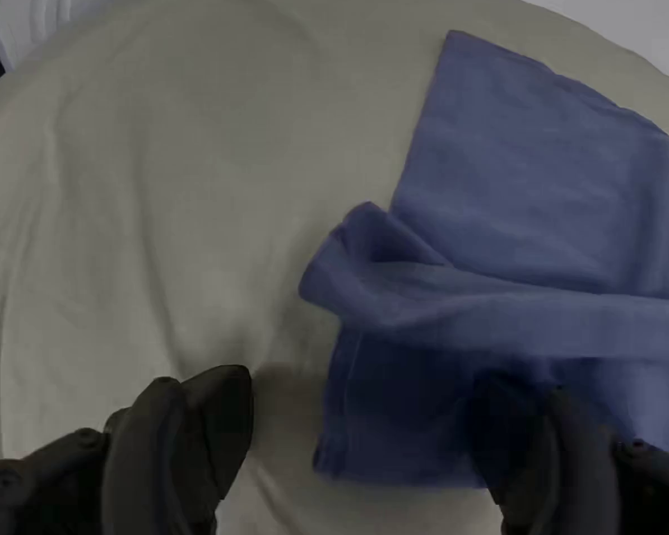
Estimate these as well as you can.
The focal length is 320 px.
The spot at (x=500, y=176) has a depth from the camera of 15.7 cm.
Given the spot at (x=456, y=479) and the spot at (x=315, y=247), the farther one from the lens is the spot at (x=315, y=247).
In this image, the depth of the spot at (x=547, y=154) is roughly 16.8 cm.
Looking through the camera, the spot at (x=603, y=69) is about 28.9 cm away.
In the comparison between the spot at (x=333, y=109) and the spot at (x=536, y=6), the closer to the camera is the spot at (x=333, y=109).
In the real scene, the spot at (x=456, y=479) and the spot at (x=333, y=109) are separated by 19.7 cm, point to point.
